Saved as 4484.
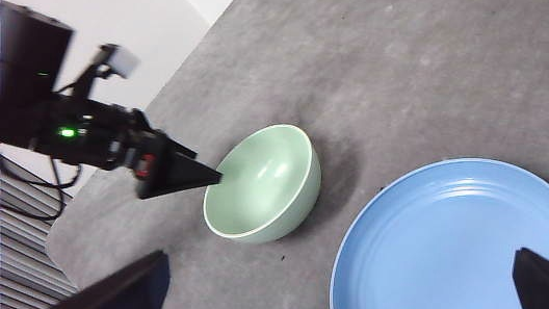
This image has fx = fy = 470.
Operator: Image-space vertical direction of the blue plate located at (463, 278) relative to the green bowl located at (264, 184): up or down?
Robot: Down.
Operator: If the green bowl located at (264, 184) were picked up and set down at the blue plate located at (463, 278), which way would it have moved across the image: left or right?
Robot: Right.
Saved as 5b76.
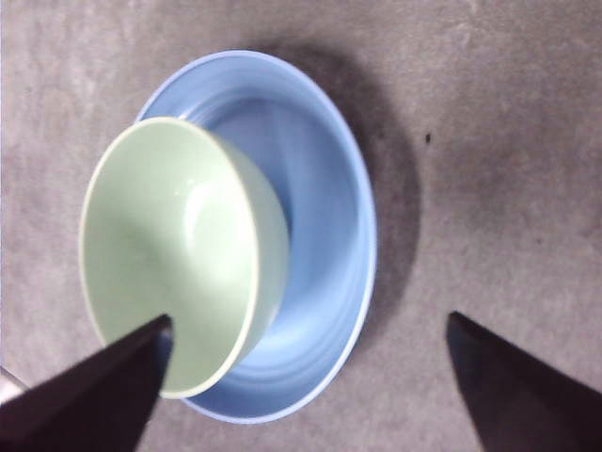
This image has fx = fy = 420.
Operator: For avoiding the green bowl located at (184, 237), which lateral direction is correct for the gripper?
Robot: Right.
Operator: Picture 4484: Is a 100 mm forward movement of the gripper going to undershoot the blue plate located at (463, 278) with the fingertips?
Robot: Yes.
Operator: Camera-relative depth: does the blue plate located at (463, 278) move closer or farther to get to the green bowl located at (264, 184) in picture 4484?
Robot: Farther.
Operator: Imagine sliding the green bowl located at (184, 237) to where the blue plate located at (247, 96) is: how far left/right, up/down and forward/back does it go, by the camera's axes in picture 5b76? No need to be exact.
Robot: Right: 44 mm, up: 84 mm, back: 25 mm.
